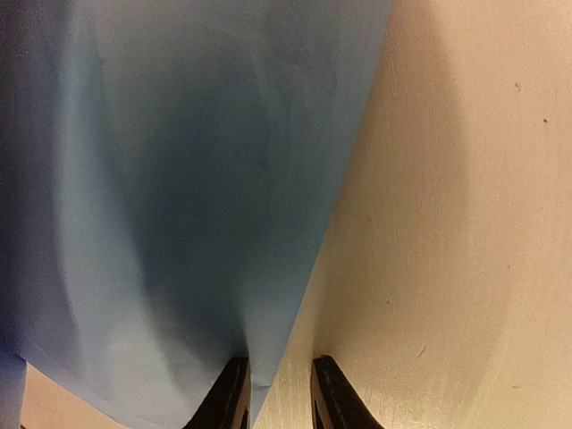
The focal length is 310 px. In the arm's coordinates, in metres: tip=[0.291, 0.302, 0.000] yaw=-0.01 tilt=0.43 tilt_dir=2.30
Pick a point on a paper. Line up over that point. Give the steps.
Paper: pixel (185, 131)
Going straight down, the gripper lands at: (289, 361)
Gap right in the image ≈ -0.035 m
Gap up in the image ≈ 0.077 m
Image right, in the arm's axes = (cos(yaw), sin(yaw)) = (cos(-0.01), sin(-0.01)) = (1.000, -0.010)
Image up, in the arm's axes = (-sin(yaw), cos(yaw)) = (0.010, 1.000)
Move = gap right * image right + gap up * image up = -0.035 * (1.000, -0.010) + 0.077 * (0.010, 1.000) = (-0.034, 0.077) m
Goal = tip + move = (0.291, 0.302) + (-0.034, 0.077) = (0.257, 0.379) m
Length of the move = sqrt((-0.034)^2 + 0.077^2) = 0.084 m
Lined up already (within 0.02 m)? 0.084 >= 0.02, so no
